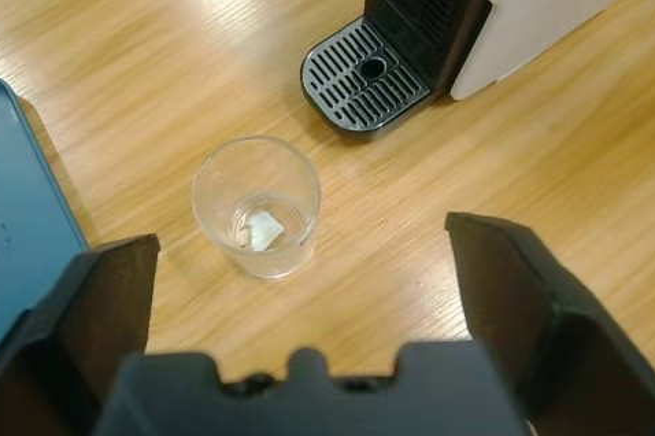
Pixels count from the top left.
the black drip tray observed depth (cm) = 30.3
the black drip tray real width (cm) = 7.1
